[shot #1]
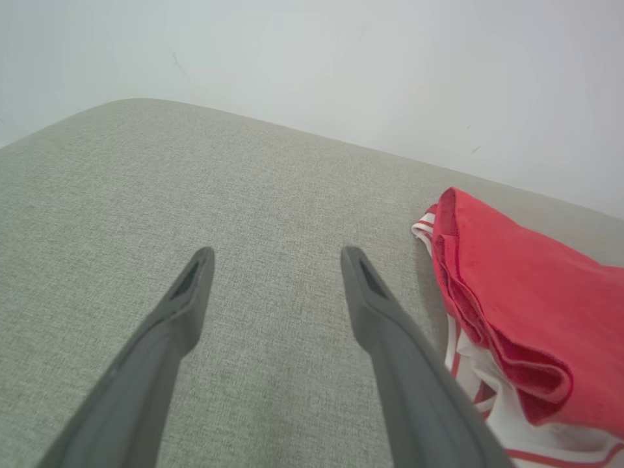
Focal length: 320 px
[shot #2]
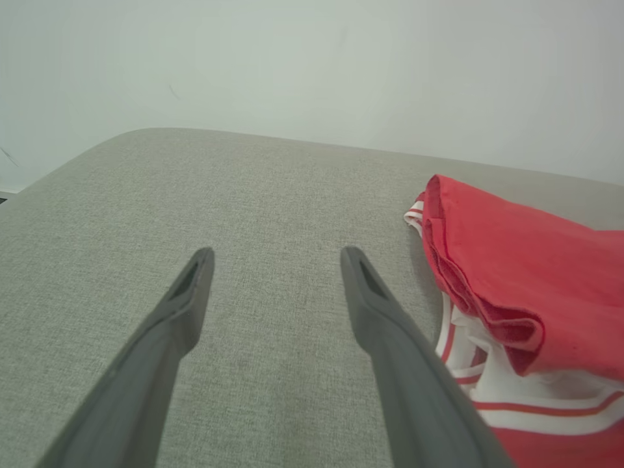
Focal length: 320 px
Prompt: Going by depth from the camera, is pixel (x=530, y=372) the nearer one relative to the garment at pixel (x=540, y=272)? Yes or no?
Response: Yes

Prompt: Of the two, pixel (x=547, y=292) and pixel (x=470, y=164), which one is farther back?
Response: Pixel (x=470, y=164)

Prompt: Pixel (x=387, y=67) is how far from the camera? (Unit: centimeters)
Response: Approx. 59.4 cm

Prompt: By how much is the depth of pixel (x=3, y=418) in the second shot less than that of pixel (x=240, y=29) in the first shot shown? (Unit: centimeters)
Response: 41.5 cm

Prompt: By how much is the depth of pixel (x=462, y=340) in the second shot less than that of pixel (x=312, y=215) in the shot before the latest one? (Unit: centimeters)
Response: 7.0 cm

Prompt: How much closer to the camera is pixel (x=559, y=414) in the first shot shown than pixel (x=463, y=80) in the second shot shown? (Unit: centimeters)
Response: 47.8 cm

